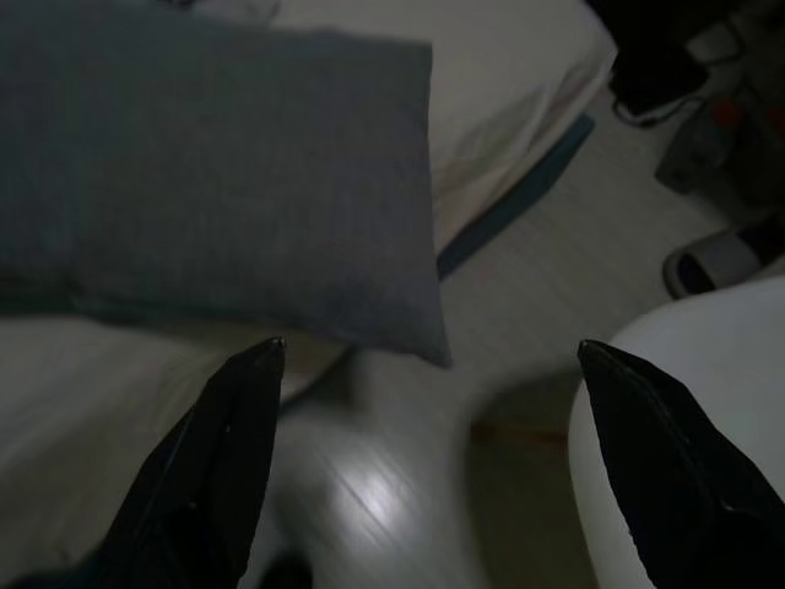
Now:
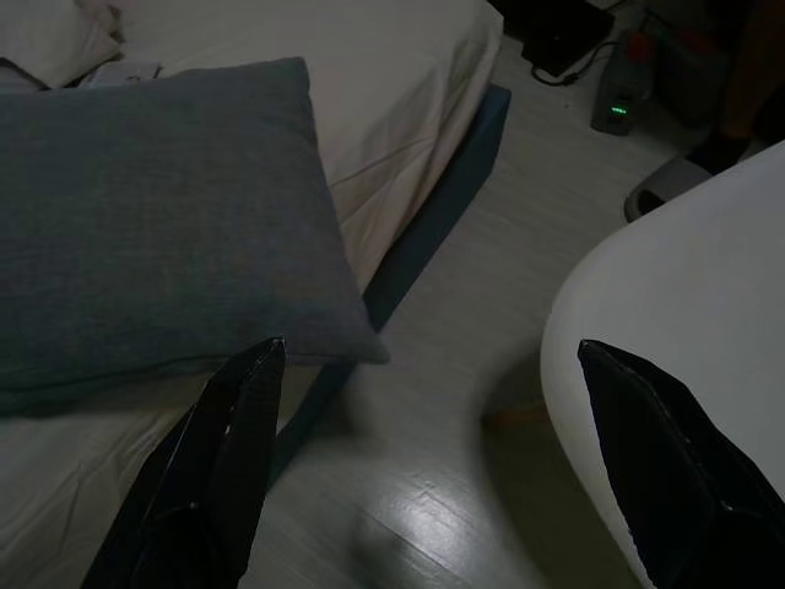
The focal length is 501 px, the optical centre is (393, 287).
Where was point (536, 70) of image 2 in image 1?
[618, 104]
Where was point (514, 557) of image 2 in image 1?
[468, 562]
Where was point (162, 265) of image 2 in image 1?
[278, 223]
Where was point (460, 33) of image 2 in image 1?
[574, 56]
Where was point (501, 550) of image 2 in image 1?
[458, 552]
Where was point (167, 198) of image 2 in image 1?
[295, 157]
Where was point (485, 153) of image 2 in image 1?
[551, 175]
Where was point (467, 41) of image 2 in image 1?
[579, 65]
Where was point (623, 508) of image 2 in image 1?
on the gripper
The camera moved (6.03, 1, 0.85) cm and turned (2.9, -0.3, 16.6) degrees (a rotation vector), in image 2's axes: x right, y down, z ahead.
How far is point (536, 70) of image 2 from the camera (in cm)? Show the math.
Same point in image 1: (618, 104)
Lens distortion: small
Corrected for the turn = (618, 104) rotated by (-2.9, 0.3, -16.6) degrees = (560, 76)
Parallax in x = 560 - 536 = 24 px
Pixels from centre = 560 - 393 = 167 px
Depth = (focal length × move right - pixels from centre × move ahead) / parallax = (501 × 6.03 - 167 × 0.85) / 24 = (3021.03 - 141.95) / 24 = 2879.08 / 24 = 120.0 cm
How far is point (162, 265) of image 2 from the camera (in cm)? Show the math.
Same point in image 1: (278, 223)
Lens distortion: small
Corrected for the turn = (278, 223) rotated by (-2.9, 0.3, -16.6) degrees = (271, 283)
Parallax in x = 271 - 162 = 109 px
Pixels from centre = 271 - 393 = -122 px
Depth = (focal length × move right - pixels from centre × move ahead) / parallax = (501 × 6.03 - (-122) × 0.85) / 109 = (3021.03 - (-103.7)) / 109 = 3124.73 / 109 = 28.7 cm
